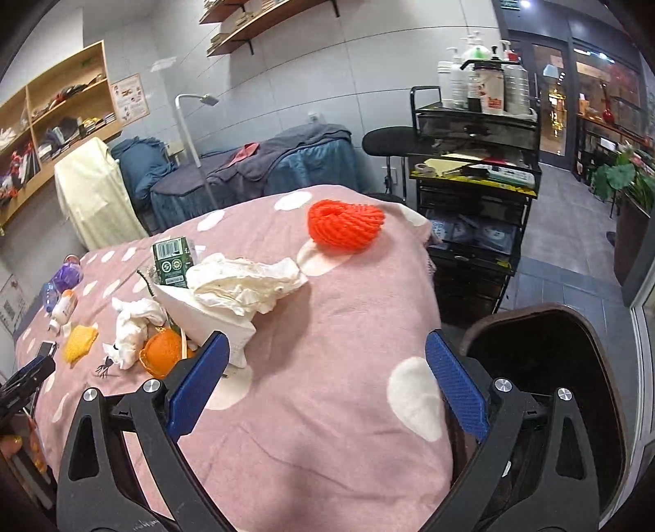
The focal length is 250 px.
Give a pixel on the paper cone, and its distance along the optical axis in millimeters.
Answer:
(204, 311), 183 millimeters

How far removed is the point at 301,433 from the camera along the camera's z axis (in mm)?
139

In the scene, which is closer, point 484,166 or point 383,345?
point 383,345

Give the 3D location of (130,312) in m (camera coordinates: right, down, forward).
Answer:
(-0.243, 0.058, 0.236)

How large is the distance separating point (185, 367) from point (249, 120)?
1.946 metres

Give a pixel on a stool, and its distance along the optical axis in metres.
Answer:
[389, 140], 0.936 metres

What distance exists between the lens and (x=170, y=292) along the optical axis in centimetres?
18.9

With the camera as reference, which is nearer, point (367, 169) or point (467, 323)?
point (467, 323)

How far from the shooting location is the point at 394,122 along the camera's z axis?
1049 mm

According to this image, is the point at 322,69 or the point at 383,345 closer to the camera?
the point at 383,345

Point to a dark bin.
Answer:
(544,369)

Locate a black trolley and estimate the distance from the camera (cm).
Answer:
[475, 183], 47.8 cm

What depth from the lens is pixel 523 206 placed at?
0.531 m

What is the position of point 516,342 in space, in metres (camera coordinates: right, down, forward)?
(0.242, 0.100, 0.249)

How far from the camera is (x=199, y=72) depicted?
151.3 centimetres

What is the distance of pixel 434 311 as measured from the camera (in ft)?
0.823

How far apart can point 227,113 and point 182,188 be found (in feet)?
2.944

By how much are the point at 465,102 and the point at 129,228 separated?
5.823 feet

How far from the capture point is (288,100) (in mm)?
1299

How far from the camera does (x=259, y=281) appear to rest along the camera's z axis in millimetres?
205

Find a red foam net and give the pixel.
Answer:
(346, 225)

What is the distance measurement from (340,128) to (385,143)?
27.4 centimetres
